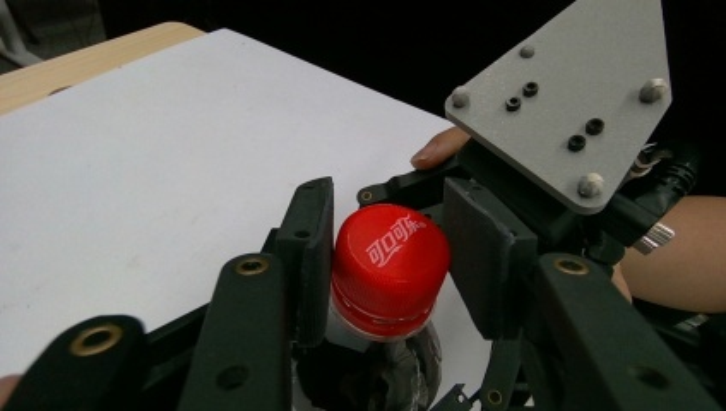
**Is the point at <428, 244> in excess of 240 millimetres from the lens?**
No

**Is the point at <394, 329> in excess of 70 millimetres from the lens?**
Yes

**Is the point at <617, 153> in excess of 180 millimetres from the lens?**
No

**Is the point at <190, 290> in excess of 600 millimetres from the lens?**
No

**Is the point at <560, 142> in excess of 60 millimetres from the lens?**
Yes

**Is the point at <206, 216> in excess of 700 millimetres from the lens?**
No

